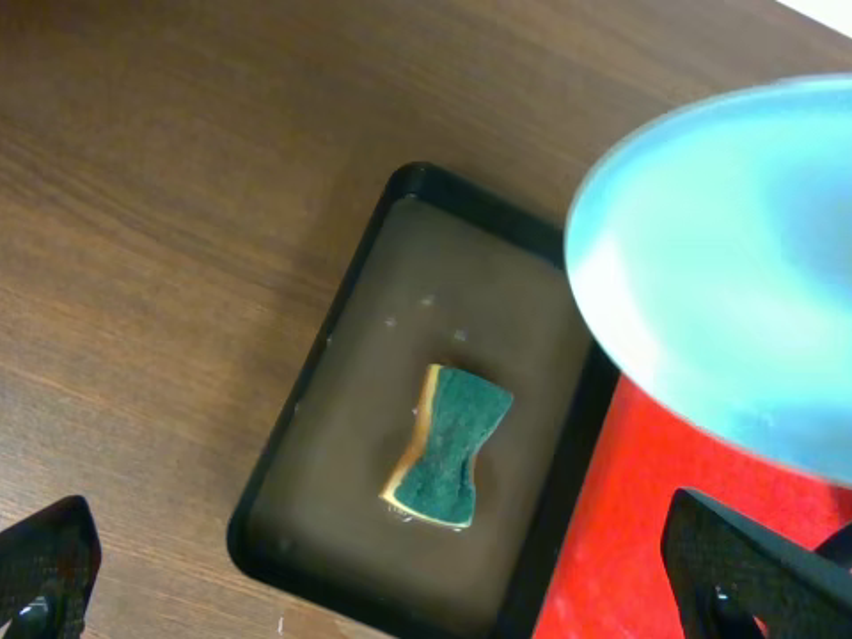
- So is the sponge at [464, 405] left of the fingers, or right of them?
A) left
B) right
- B
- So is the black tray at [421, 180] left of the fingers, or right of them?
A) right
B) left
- A
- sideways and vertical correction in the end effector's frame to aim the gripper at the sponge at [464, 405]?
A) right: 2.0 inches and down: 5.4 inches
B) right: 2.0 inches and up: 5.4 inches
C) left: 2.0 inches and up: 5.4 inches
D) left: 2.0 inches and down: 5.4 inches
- A
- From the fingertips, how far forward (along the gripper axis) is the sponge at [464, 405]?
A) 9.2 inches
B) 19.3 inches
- A
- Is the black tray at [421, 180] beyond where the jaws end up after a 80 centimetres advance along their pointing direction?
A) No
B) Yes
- A
